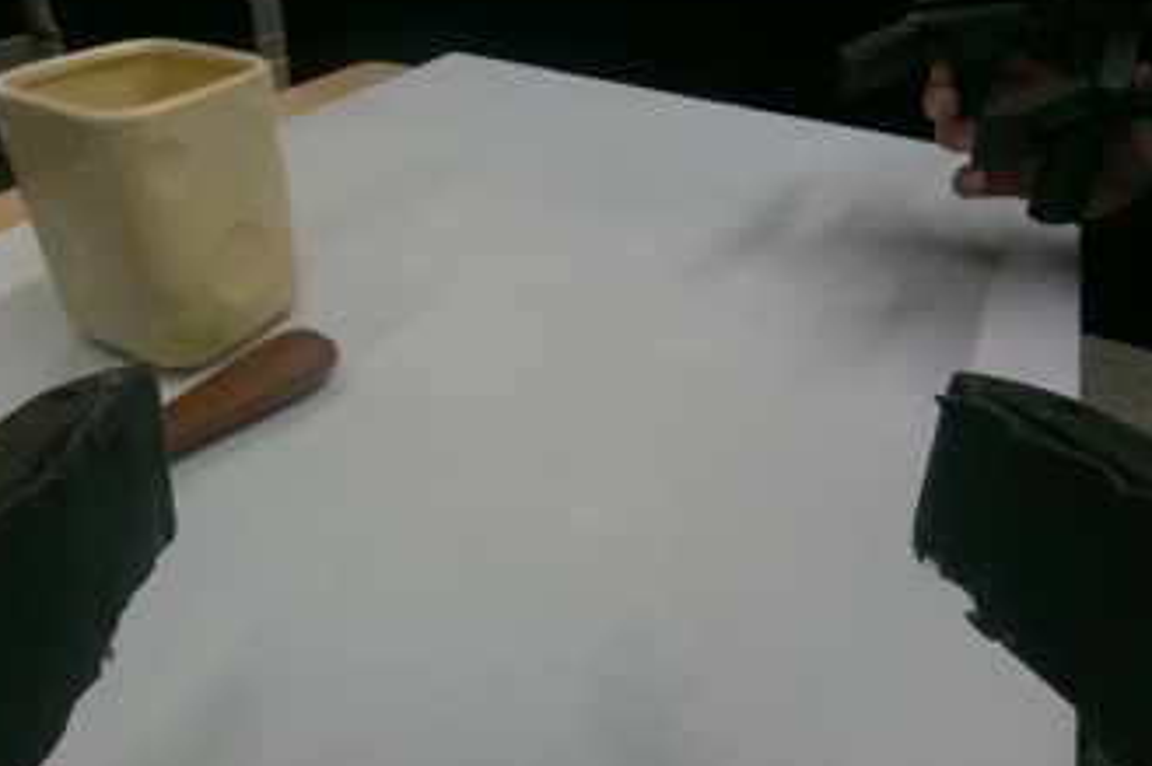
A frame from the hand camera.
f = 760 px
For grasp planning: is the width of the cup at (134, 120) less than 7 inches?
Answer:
yes
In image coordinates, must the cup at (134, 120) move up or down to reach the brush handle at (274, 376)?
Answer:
down
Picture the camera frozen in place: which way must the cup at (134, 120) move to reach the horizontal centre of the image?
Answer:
right
